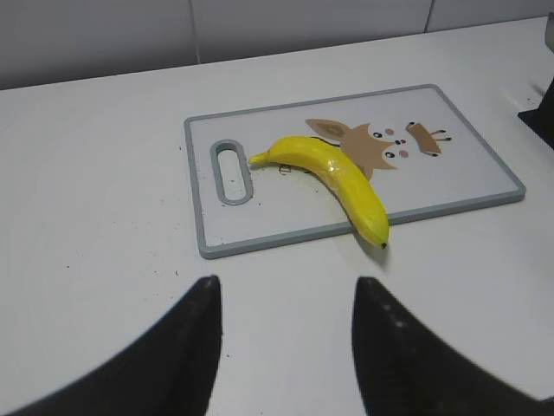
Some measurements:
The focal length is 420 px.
gripper pushed 10 cm where it points... still short of the board at (260, 224)?
=> yes
Left or right: which way must the jaws travel to line up with the board at (260, 224)? Reply in plain English.
=> The side of the gripper that the board at (260, 224) is on is the left.
